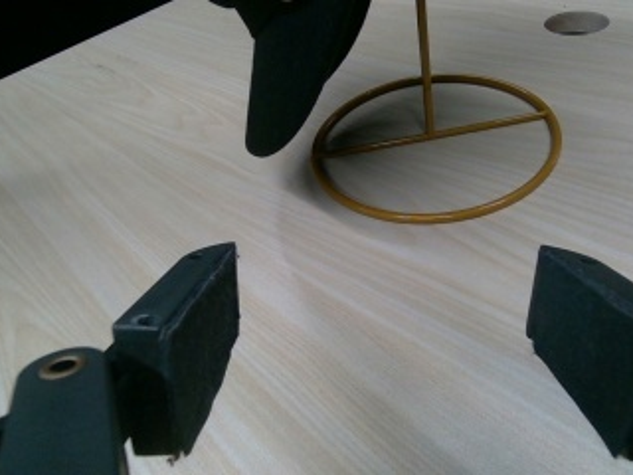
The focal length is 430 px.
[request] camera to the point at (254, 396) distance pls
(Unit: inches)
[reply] 7.2
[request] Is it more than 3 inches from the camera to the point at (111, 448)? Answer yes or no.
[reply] No
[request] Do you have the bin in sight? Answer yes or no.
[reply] No
